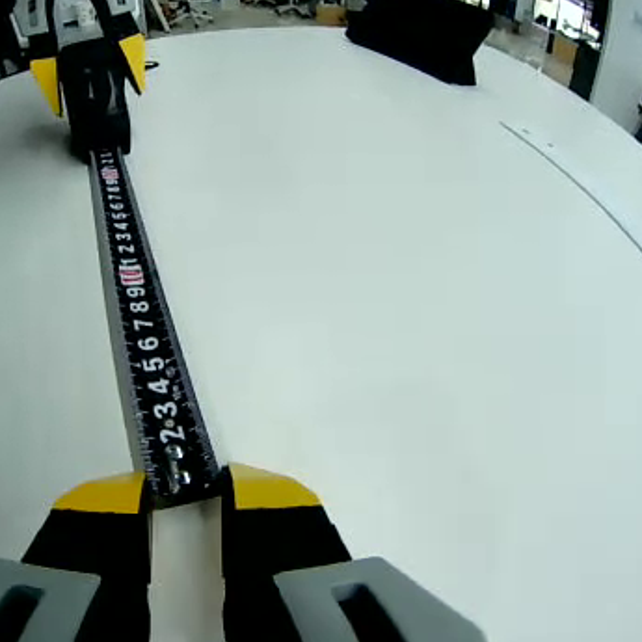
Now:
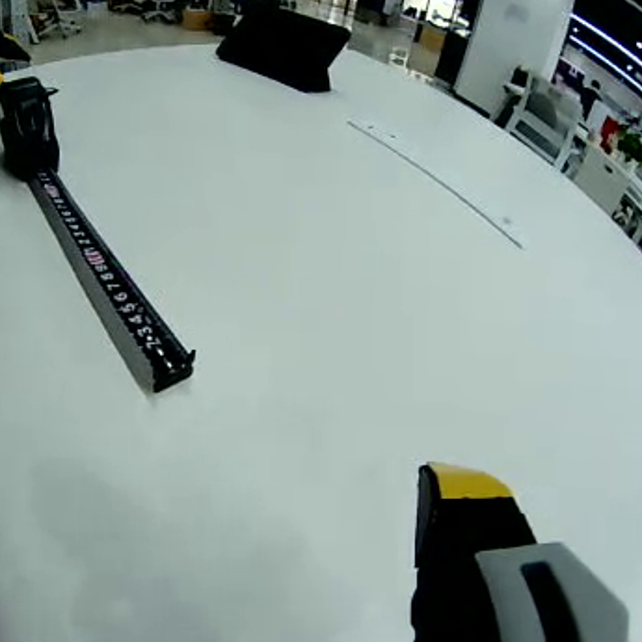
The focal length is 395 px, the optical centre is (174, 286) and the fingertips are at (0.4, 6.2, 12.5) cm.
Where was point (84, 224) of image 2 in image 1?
[135, 223]
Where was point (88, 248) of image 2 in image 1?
[128, 259]
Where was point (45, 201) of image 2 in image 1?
[96, 189]
